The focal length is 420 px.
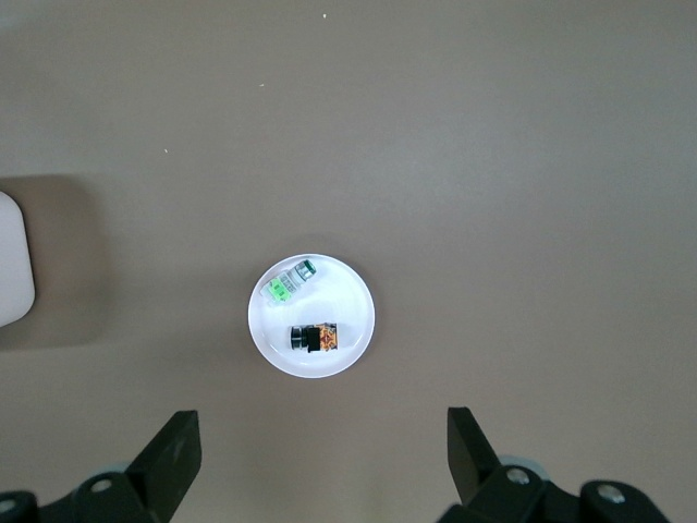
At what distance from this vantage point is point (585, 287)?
0.621 metres

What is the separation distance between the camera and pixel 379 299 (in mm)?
628

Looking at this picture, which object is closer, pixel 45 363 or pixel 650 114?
pixel 650 114

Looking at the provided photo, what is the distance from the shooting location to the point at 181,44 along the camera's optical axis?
0.589 meters

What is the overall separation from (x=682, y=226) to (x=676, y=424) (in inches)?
12.00

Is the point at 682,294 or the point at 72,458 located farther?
the point at 72,458

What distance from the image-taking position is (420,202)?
61.0cm

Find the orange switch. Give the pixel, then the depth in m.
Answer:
[314, 339], 0.606 m

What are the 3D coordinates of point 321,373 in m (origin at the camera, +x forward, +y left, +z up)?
(0.626, 0.043, -0.163)

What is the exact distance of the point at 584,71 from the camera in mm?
586

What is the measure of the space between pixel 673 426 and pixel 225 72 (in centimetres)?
85.4

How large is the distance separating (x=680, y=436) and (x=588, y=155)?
0.456 meters

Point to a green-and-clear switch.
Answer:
[293, 281]

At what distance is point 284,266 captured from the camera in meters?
0.611

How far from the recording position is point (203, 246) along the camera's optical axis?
62.3cm

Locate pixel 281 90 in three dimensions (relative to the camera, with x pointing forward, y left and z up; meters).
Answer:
(0.595, 0.098, 0.244)

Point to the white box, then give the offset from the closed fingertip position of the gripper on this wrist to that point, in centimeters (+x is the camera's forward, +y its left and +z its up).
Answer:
[13,262], offset (41.6, 45.8, 6.1)

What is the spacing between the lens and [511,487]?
3.94 inches

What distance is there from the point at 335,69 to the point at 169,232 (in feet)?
1.107

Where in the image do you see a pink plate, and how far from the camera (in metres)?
[354,300], 0.625 metres

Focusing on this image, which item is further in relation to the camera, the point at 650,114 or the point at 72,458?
the point at 72,458
